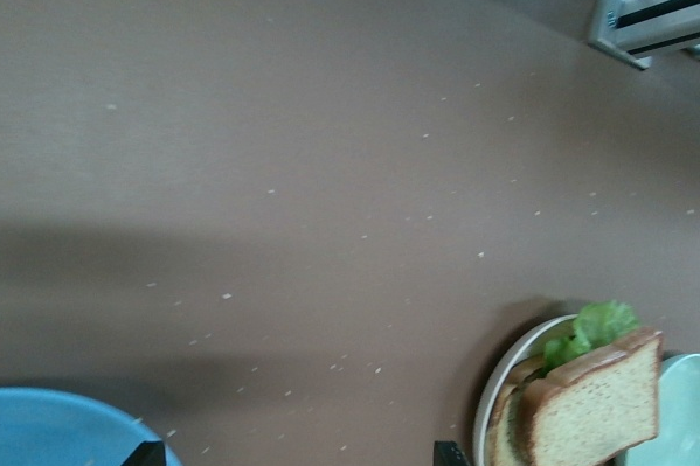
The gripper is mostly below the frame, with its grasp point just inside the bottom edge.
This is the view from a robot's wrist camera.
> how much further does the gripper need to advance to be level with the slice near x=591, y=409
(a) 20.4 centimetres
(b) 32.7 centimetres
a
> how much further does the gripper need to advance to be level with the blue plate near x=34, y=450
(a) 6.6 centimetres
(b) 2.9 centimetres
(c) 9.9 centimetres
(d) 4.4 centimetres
a
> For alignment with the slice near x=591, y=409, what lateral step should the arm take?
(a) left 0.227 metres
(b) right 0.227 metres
b
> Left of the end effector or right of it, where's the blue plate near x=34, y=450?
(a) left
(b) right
a
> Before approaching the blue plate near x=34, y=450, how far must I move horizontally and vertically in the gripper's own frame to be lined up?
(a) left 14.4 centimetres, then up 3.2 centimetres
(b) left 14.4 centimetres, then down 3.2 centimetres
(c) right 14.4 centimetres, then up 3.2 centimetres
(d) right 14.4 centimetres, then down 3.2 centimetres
b
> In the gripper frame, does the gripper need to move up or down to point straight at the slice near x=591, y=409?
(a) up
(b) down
b
